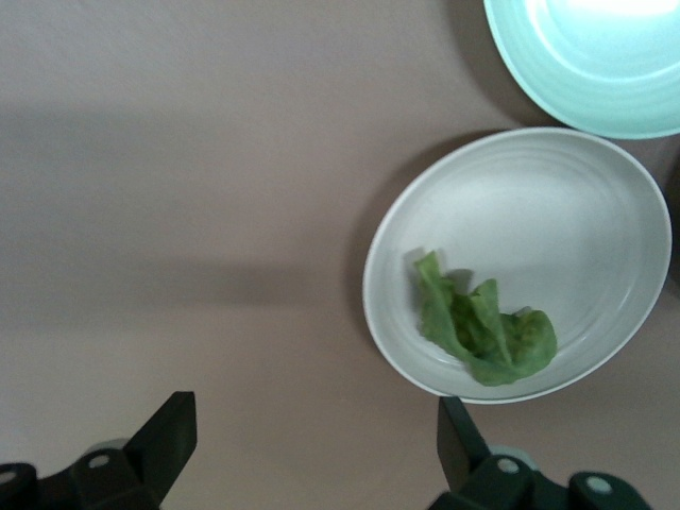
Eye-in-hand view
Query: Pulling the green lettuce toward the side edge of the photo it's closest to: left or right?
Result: right
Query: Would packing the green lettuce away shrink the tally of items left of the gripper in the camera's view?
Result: no
